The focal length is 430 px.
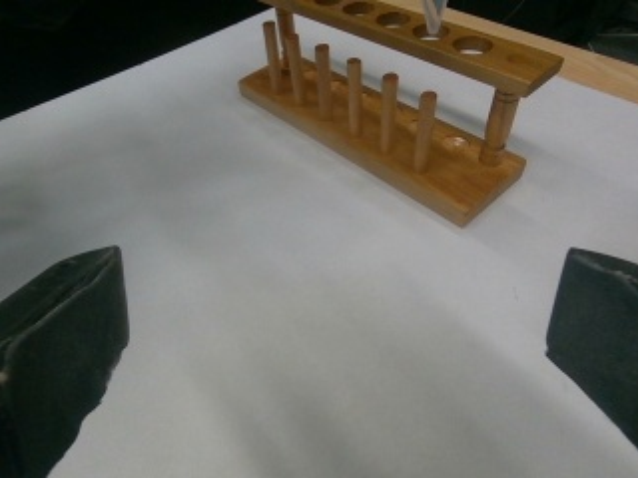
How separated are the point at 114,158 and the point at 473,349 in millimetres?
305

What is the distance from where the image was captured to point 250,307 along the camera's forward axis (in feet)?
0.82

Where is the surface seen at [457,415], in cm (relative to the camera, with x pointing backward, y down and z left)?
(-20.5, 8.2, -6.4)

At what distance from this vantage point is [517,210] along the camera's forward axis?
28.7cm

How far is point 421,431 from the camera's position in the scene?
20.1 cm

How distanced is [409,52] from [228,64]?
0.777 ft

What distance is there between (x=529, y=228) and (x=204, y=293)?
20.4 cm

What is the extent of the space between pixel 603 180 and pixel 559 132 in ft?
0.18

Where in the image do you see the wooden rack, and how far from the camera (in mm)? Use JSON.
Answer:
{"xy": [389, 120], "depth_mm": 286}

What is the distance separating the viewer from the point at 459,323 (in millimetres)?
236

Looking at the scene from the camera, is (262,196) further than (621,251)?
Yes

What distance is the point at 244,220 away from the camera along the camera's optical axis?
0.29m

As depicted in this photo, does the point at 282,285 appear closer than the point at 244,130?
Yes

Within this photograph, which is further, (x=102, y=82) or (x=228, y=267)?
(x=102, y=82)

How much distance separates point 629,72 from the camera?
41.9cm

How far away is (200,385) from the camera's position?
0.717ft

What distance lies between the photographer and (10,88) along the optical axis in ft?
1.46

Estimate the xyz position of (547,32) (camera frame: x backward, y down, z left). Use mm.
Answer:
(-1448, -672, -739)
